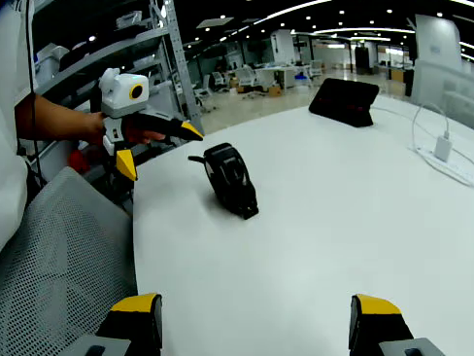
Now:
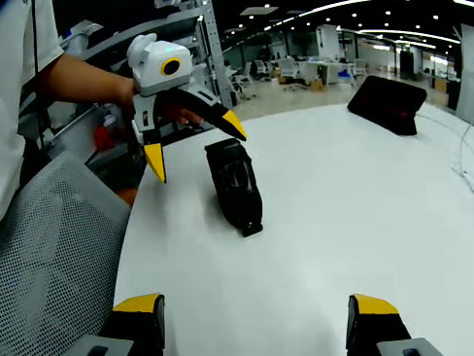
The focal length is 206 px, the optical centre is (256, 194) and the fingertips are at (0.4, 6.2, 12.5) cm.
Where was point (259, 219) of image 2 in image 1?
[255, 204]
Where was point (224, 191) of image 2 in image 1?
[225, 184]
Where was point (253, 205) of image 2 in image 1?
[250, 193]
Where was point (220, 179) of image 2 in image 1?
[220, 174]
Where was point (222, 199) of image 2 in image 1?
[221, 194]
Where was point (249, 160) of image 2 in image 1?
[241, 159]
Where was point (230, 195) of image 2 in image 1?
[230, 188]
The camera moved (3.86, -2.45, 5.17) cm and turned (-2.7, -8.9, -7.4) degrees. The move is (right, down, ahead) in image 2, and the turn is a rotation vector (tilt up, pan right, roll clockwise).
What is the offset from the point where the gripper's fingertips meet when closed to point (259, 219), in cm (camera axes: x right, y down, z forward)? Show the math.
Match in image 1: (255, 204)
Lens distortion: small
Without the rotation = (255, 204) rotated by (2.7, 8.9, 7.4) degrees = (286, 196)
Shift in x = 286 - 259 = 27 px
Pixels from centre = 286 - 256 = 30 px
Depth = (focal length · move right - pixels from centre · move ahead) / shift = (206 · 3.86 - 30 · 5.17) / 27 = (795.16 - 155.1) / 27 = 640.06 / 27 = 23.7 cm
Right of the camera = (x - centre x) · depth / focal length = (259 - 256) · 23.7 / 206 = 0.3 cm
Down from the camera = (y - centre y) · depth / focal length = (219 - 194) · 23.7 / 206 = 2.9 cm
Offset = (right, down, depth) - fingertips = (0.3, 2.9, 23.7) - (0.4, 6.2, 12.5) = (-0.1, -3.3, 11.2) cm
Between the fingers? no
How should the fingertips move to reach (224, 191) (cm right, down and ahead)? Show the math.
Match in image 1: (225, 184)
Lens distortion: small
Without the rotation = (225, 184) rotated by (2.7, 8.9, 7.4) degrees = (259, 173)
Shift in x = 259 - 224 = 35 px
Pixels from centre = 259 - 256 = 3 px
Depth = (focal length · move right - pixels from centre · move ahead) / shift = (206 · 3.86 - 3 · 5.17) / 35 = (795.16 - 15.51) / 35 = 779.65 / 35 = 22.3 cm
Right of the camera = (x - centre x) · depth / focal length = (224 - 256) · 22.3 / 206 = -3.5 cm
Down from the camera = (y - centre y) · depth / focal length = (191 - 194) · 22.3 / 206 = -0.3 cm
Offset = (right, down, depth) - fingertips = (-3.5, -0.3, 22.3) - (0.4, 6.2, 12.5) = (-3.9, -6.5, 9.8) cm
Between the fingers? no
